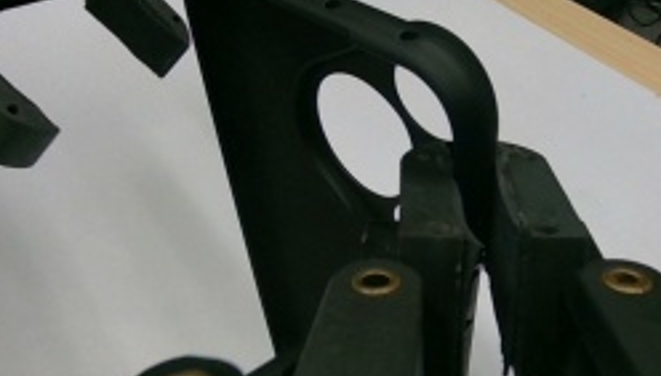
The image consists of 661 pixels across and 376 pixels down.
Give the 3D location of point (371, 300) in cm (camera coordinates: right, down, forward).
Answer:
(0.5, 1.3, 6.8)

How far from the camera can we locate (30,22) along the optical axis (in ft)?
1.666

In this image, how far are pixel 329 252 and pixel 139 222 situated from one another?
21.9 cm

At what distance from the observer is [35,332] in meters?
0.309

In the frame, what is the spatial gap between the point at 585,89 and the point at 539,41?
0.238 ft

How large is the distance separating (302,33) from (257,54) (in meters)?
0.020

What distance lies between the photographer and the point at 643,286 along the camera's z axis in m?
0.065

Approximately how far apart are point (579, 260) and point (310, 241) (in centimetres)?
10.1

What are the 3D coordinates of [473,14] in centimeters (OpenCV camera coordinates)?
(13.0, -15.8, 50.6)

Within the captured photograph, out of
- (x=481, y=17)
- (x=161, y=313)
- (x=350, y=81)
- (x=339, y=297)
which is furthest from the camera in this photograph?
(x=481, y=17)

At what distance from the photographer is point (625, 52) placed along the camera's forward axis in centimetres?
49.5

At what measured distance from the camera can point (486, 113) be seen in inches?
3.56

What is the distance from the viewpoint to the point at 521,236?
2.95 inches

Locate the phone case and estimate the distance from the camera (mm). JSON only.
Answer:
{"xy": [291, 145], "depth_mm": 147}

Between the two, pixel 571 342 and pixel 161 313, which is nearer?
pixel 571 342

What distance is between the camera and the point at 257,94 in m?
0.147

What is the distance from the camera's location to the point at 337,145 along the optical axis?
39.3cm

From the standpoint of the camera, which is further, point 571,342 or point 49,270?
point 49,270
